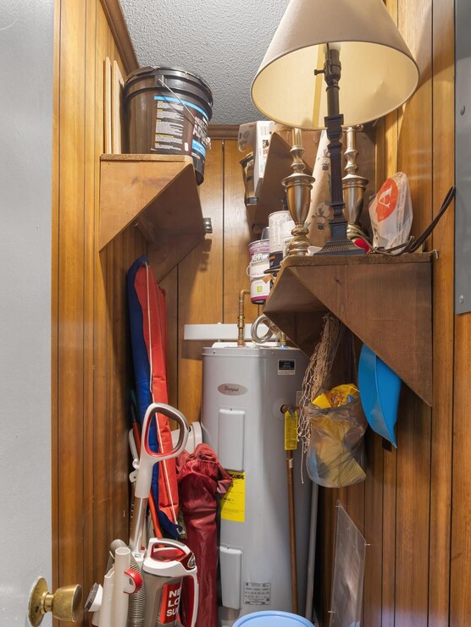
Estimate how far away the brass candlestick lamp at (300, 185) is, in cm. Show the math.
Edge pixels: (299, 129), (298, 256)
True size ≈ 28.8 cm
Size in the image = √((299 - 298)² + (256 - 129)²) = 127 px
Focal length ≈ 470 px
Depth = focal length · true size / size in the image = 470 · 28.8 / 127 = 106.6 cm
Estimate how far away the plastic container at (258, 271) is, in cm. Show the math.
Edge pixels: (258, 240), (259, 304)
True size ≈ 26.5 cm
Size in the image = √((259 - 258)² + (304 - 240)²) = 64 px
Depth = focal length · true size / size in the image = 470 · 26.5 / 64 = 194.6 cm
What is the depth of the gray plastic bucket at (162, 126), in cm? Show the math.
Edge pixels: (197, 76), (197, 184)
True size ≈ 35.8 cm
Size in the image = 184 - 76 = 108 px
Depth = focal length · true size / size in the image = 470 · 35.8 / 108 = 155.8 cm
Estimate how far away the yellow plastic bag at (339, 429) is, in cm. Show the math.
Edge pixels: (337, 386), (336, 488)
True size ≈ 25.7 cm
Size in the image = √((337 - 336)² + (488 - 386)²) = 102 px
Depth = focal length · true size / size in the image = 470 · 25.7 / 102 = 118.4 cm
